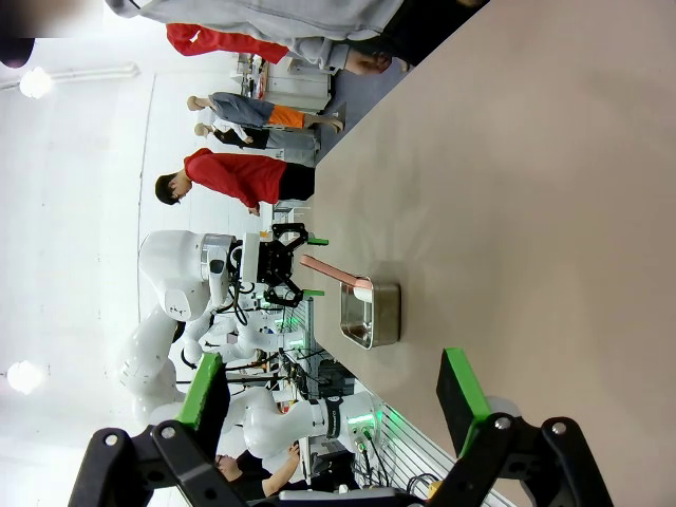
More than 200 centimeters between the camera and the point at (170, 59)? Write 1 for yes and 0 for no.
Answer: 1
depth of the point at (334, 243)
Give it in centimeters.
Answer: 103.8 centimeters.
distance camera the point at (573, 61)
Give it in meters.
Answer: 0.278 meters.
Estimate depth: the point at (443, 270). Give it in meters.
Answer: 0.520 meters.
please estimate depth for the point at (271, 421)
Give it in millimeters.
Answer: 1009 millimeters.
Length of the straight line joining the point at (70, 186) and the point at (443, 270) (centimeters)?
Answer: 476.8 centimeters.
